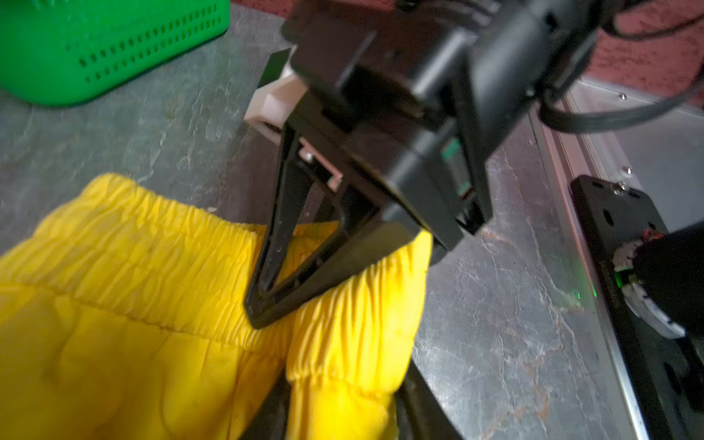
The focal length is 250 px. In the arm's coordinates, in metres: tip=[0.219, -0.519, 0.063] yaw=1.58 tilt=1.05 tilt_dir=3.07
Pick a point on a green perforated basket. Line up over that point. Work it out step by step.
Green perforated basket: pixel (74, 46)
Spot straight below the gripper: (347, 361)
Error right in the image ≈ -0.187 m
Error up in the image ≈ 0.179 m
Image right, in the arm's axes = (cos(yaw), sin(yaw)) = (cos(1.58), sin(1.58)) = (-0.009, 1.000)
Image up, in the arm's axes = (-sin(yaw), cos(yaw)) = (-1.000, -0.009)
Move = error right × image right + error up × image up = -0.187 × (-0.009, 1.000) + 0.179 × (-1.000, -0.009) = (-0.177, -0.189) m
New position = tip + move = (0.219, -0.519) + (-0.177, -0.189) = (0.042, -0.708) m
Distance to move = √((-0.177)² + (-0.189)²) = 0.259 m
Lined up before moving (within 0.02 m)? 0.259 ≥ 0.02, so no
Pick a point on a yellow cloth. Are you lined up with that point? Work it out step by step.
Yellow cloth: pixel (135, 355)
Spot straight below the gripper: (347, 361)
Error right in the image ≈ -0.086 m
Error up in the image ≈ 0.004 m
Image right, in the arm's axes = (cos(yaw), sin(yaw)) = (cos(1.58), sin(1.58)) = (-0.009, 1.000)
Image up, in the arm's axes = (-sin(yaw), cos(yaw)) = (-1.000, -0.009)
Move = error right × image right + error up × image up = -0.086 × (-0.009, 1.000) + 0.004 × (-1.000, -0.009) = (-0.003, -0.086) m
New position = tip + move = (0.219, -0.519) + (-0.003, -0.086) = (0.216, -0.605) m
Distance to move = √((-0.003)² + (-0.086)²) = 0.086 m
Lined up (within 0.02 m)? 0.086 ≥ 0.02, so no
